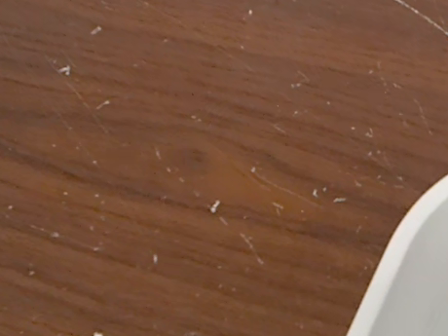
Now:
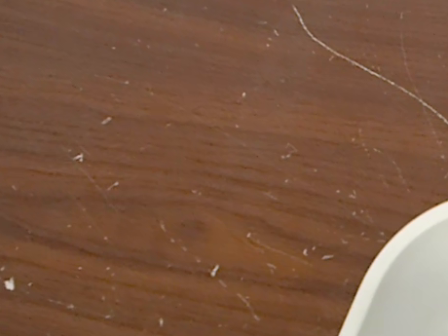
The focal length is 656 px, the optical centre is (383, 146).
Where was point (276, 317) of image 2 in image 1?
[281, 261]
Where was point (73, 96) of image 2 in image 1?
[59, 1]
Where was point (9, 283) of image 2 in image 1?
out of view
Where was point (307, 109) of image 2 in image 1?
[320, 34]
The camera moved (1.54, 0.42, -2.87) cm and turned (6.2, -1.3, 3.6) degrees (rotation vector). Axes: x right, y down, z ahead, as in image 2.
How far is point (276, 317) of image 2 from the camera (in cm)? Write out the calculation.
In image 1: (281, 261)
Lens distortion: small, but non-square pixels can throw off triangulation
Estimated depth ≈ 28.6 cm
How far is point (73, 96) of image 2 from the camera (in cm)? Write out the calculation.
In image 1: (59, 1)
Lens distortion: small, but non-square pixels can throw off triangulation
Estimated depth ≈ 38.0 cm
